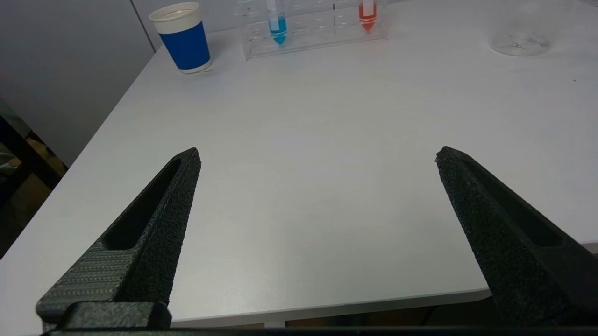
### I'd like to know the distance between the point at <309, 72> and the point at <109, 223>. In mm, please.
326 mm

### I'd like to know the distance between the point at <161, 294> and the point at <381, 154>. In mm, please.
255 mm

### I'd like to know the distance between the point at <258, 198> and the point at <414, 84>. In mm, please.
255 mm

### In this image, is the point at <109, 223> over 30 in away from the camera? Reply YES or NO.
NO

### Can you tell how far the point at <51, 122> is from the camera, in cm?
82.0 cm

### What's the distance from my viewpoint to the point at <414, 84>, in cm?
38.8 cm

